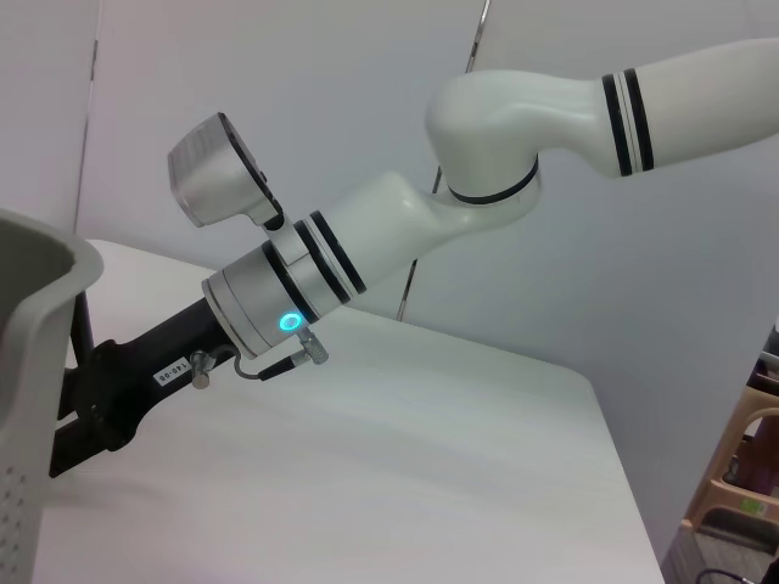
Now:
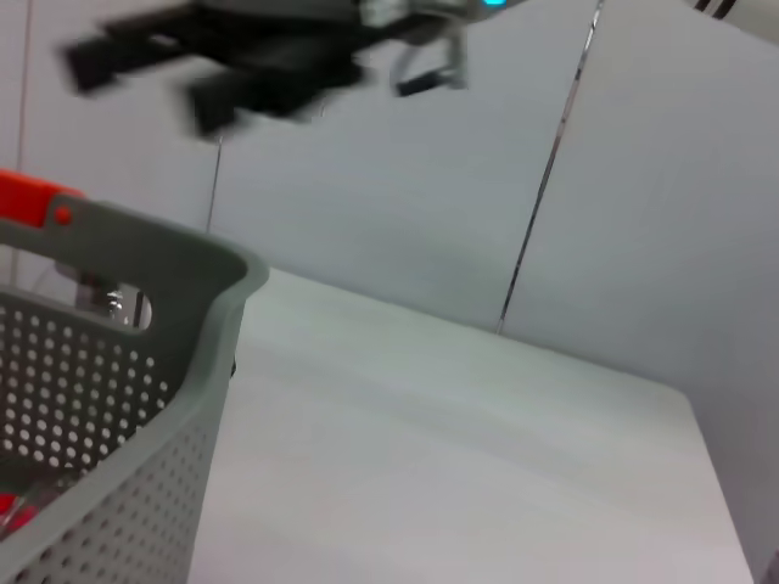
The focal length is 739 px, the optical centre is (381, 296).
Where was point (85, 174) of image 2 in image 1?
out of view
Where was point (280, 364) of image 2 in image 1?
hidden
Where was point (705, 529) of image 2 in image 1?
[611, 521]
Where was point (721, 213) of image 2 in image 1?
[619, 191]
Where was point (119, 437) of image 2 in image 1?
out of view
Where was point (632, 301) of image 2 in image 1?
[533, 283]
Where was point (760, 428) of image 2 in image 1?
[659, 408]
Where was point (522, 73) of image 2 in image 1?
[417, 43]
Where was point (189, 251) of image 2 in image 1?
[4, 241]
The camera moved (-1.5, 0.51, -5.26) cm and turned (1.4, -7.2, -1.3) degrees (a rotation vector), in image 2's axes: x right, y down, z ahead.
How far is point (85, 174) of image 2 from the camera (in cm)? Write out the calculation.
In image 1: out of view, so can't triangulate
Depth by eye ≈ 63.0 cm
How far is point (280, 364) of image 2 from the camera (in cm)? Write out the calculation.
In image 1: hidden, so can't triangulate
Depth by eye ≈ 66.6 cm
